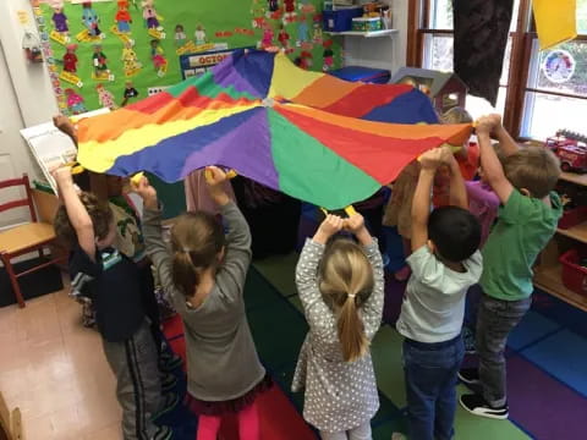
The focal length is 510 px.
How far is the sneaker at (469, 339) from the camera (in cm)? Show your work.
Opposite edges: (467, 326), (469, 354)
Actual span across the view ≈ 15.7 cm
Span in the image = √((469 - 467)² + (354 - 326)²) = 28 px
Depth = focal length · actual span / span in the image = 510 · 15.7 / 28 = 286.0 cm
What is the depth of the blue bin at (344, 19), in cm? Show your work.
Opposite edges: (321, 18), (362, 14)
Actual span across the view ≈ 36.4 cm
Span in the image = √((362 - 321)² + (18 - 14)²) = 41 px
Depth = focal length · actual span / span in the image = 510 · 36.4 / 41 = 452.8 cm
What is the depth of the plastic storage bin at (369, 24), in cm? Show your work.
Opposite edges: (351, 24), (382, 24)
Actual span across the view ≈ 26.1 cm
Span in the image = 382 - 351 = 31 px
Depth = focal length · actual span / span in the image = 510 · 26.1 / 31 = 429.4 cm
